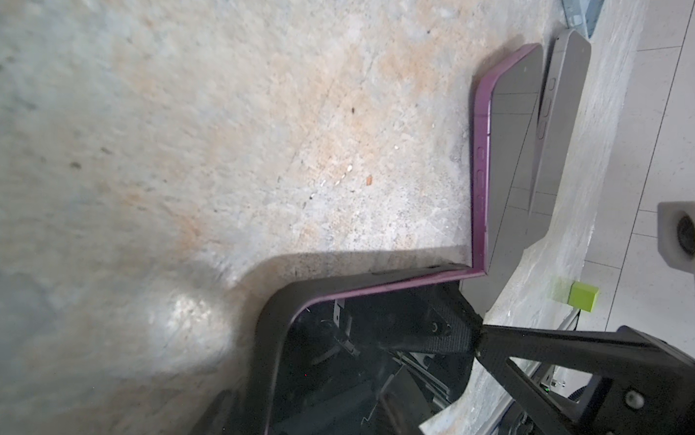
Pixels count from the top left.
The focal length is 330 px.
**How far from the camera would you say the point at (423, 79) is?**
approximately 5.4 in

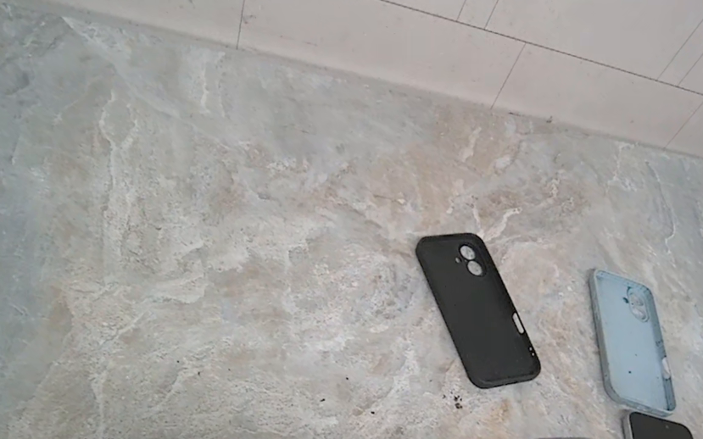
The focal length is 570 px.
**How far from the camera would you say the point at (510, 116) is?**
approximately 29.4 in

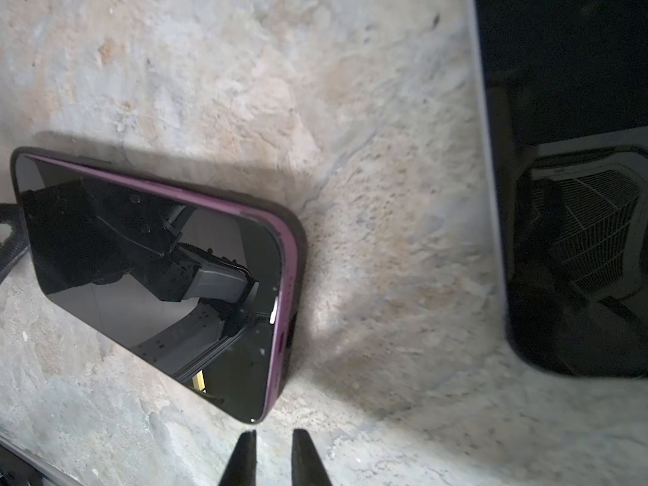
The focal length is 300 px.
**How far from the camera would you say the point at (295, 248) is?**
approximately 3.5 in

